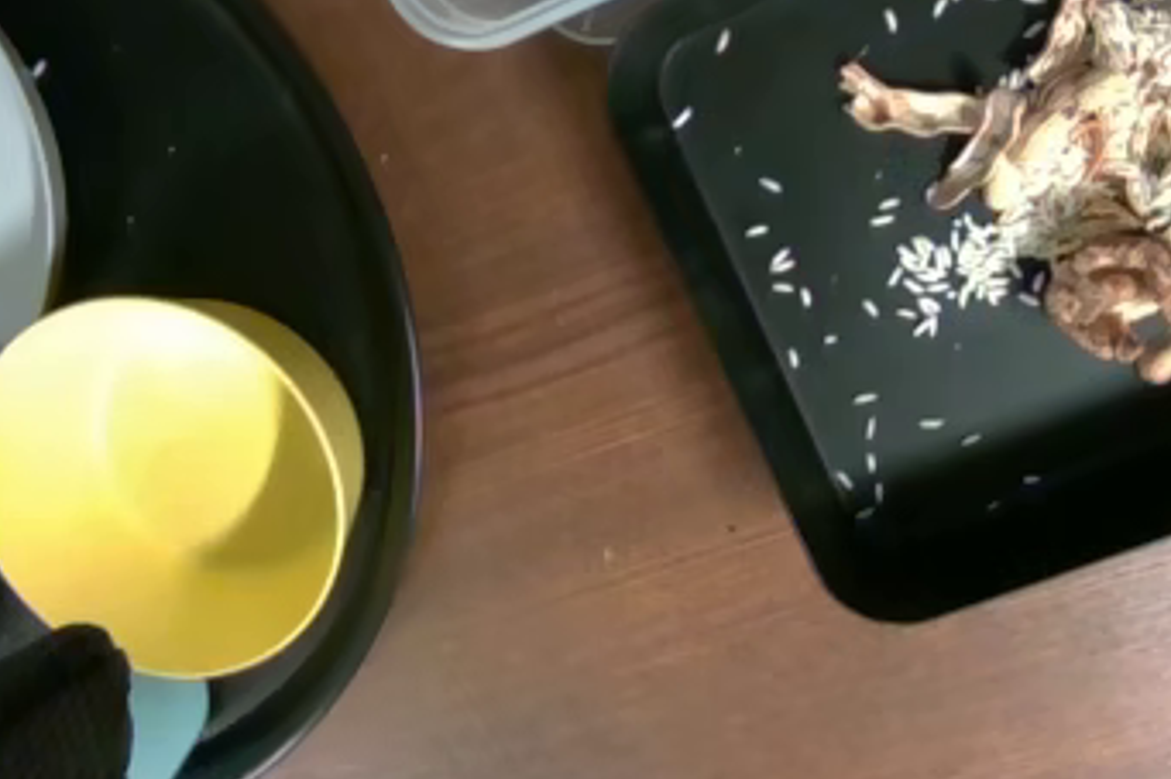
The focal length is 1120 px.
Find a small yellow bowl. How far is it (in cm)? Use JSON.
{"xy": [163, 420], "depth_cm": 37.0}
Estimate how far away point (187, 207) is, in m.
0.356
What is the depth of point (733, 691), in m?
0.374
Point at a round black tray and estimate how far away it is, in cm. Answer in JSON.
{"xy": [224, 204], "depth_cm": 35.4}
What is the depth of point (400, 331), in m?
0.348
